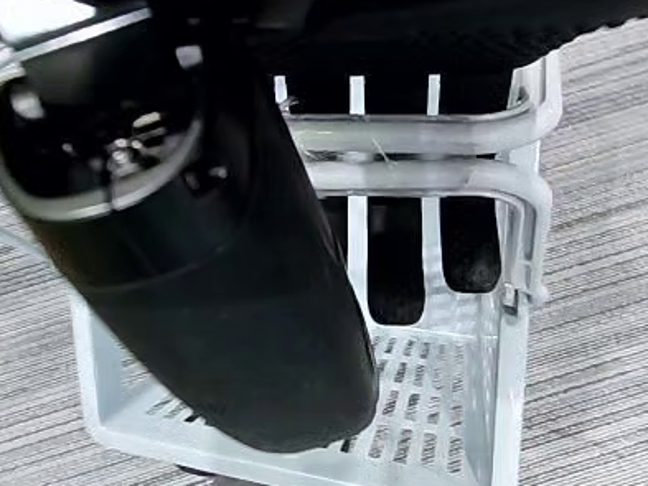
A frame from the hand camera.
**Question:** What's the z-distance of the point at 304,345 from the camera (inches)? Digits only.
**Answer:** 2.9

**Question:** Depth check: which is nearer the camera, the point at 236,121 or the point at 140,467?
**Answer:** point at 236,121

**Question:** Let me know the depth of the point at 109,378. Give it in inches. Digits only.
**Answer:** 12.4

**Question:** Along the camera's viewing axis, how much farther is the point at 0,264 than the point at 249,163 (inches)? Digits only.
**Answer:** 24.0

